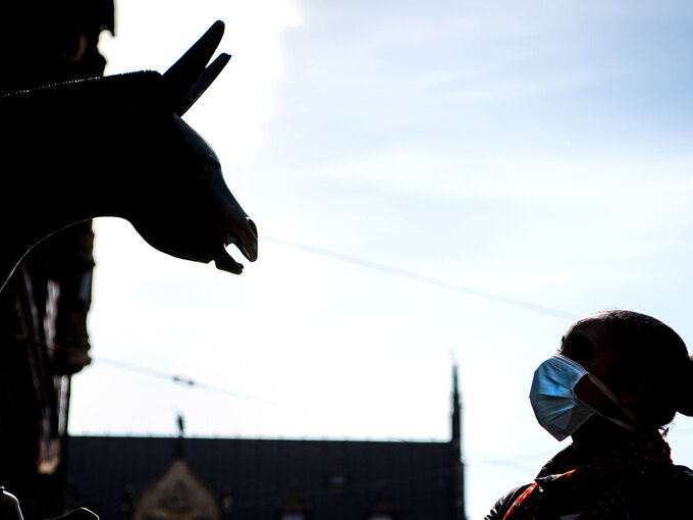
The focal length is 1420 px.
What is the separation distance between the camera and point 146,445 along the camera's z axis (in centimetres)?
6094

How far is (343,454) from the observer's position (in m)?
61.6

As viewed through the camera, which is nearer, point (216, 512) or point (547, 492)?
point (547, 492)

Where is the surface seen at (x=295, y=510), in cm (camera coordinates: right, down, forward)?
(-217, 1053, 5993)

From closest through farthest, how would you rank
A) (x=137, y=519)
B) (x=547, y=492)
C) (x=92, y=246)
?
(x=547, y=492), (x=92, y=246), (x=137, y=519)

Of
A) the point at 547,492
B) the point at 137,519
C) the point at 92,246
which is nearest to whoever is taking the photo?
the point at 547,492

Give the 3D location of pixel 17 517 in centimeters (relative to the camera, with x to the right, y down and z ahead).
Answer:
(-78, 61, 338)

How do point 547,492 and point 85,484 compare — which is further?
point 85,484

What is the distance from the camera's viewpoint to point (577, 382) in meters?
3.30

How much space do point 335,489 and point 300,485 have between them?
1541 mm

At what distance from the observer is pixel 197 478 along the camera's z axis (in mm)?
59332

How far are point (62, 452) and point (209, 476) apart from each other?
113 feet

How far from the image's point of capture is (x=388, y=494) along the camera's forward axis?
60863mm

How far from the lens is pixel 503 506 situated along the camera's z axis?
137 inches

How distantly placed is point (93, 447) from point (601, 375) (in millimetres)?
58599

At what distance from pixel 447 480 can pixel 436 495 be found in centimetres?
88

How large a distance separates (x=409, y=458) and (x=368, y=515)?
10.8ft

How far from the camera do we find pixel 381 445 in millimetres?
62052

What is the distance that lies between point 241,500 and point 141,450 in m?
4.85

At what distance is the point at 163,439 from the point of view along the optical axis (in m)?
61.2

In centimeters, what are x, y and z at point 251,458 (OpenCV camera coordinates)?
(-406, 845, 6069)

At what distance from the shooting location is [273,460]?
200 feet

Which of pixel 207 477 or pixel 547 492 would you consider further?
pixel 207 477
